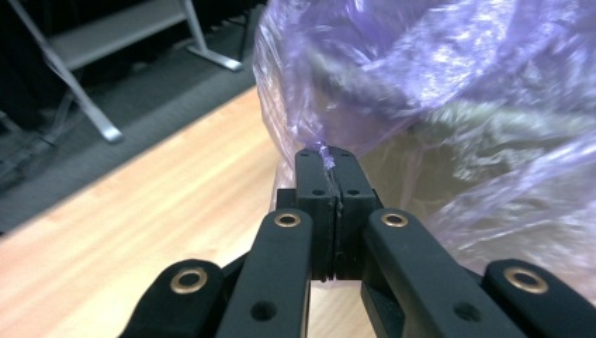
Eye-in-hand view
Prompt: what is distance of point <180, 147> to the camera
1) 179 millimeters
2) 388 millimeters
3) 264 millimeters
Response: 2

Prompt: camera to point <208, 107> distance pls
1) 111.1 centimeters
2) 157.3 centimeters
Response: 2

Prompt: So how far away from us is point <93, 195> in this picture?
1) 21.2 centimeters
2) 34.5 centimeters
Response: 2

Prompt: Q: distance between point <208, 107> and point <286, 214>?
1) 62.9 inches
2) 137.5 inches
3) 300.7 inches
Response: 1

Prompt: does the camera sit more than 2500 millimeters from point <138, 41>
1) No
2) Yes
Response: 1

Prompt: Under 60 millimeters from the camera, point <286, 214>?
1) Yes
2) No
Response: 2

